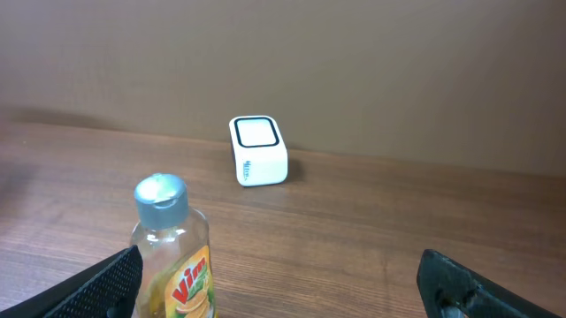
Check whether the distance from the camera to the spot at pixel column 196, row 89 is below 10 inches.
No
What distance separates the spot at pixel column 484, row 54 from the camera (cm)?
Looks like 49.9 centimeters.
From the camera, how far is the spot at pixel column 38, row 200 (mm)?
The camera is 437 millimeters from the spot at pixel column 38, row 200.
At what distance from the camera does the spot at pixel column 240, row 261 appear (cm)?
Somewhere near 34.1 centimeters.
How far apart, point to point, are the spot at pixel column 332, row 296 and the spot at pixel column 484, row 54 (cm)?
It's about 48.9 centimeters.
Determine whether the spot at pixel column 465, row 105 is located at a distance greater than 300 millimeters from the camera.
Yes
